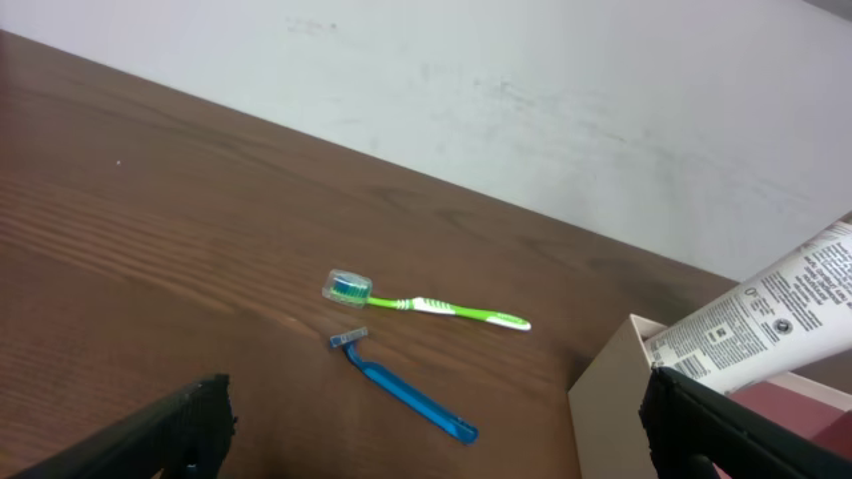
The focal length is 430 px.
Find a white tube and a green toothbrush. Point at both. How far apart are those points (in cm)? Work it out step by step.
White tube: at (776, 325), depth ≈ 22.4 cm
Green toothbrush: at (348, 288), depth ≈ 34.1 cm
Offset across the image ≈ 24.6 cm
Depth offset = 34.1 - 22.4 = 11.7 cm
Distance = √(offset across the image² + depth offset²) = √(24.6² + 11.7²) = 27.2 cm
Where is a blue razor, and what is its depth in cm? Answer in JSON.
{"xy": [447, 421], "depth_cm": 28.1}
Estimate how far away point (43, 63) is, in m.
0.507
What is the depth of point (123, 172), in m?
0.392
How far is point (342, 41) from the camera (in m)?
0.530
